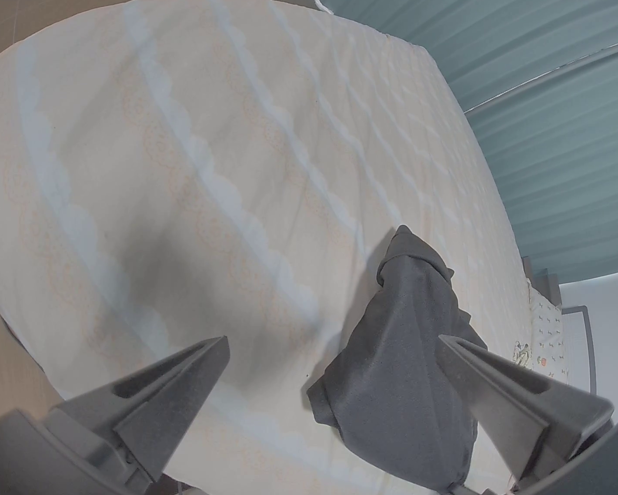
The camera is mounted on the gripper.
Could you tell me how far apart the surface at (463,273) and the surface at (479,135) really are in cm? Round it. Use a full sentence.
Answer:
As the crow flies, the surface at (463,273) to the surface at (479,135) is 138 cm.
Roughly how far is the surface at (492,218) from the surface at (148,93) in the actual scene in cm? Round it. Use a full sentence.
Answer:
The segment joining the surface at (492,218) and the surface at (148,93) has a length of 93 cm.
What distance separates the surface at (463,273) from the camera in cm? Round it. Use a full sentence.
Answer:
Judging by eye, the surface at (463,273) is 34 cm from the camera.
does the camera sit more than 70 cm from the surface at (479,135)
Answer:
yes
In three-dimensional space, how far apart are the surface at (291,166) and the surface at (307,59) in cm? Round it. Use a full sentence.
Answer:
Between the surface at (291,166) and the surface at (307,59), the distance is 14 cm.
